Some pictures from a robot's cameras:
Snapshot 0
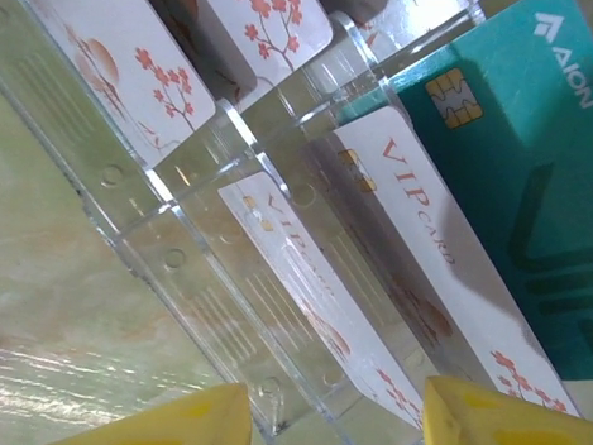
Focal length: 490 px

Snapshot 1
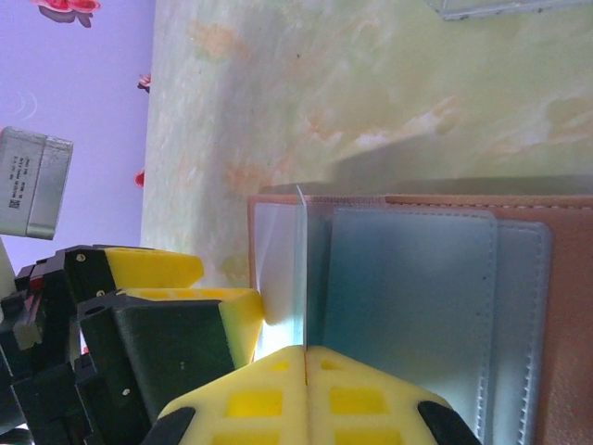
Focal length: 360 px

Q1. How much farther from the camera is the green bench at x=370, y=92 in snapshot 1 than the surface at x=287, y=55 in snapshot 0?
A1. 25 mm

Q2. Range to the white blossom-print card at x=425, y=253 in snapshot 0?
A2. 110 mm

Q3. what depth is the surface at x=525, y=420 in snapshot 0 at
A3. 71 mm

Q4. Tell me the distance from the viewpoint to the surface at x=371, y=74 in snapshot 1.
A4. 124 mm

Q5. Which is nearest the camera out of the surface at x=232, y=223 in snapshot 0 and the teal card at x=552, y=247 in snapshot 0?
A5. the teal card at x=552, y=247 in snapshot 0

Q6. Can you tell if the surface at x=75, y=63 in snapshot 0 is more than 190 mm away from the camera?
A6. nope

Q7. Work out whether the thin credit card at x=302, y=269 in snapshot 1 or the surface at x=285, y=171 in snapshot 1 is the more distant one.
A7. the surface at x=285, y=171 in snapshot 1

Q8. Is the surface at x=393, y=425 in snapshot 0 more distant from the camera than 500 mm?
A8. nope

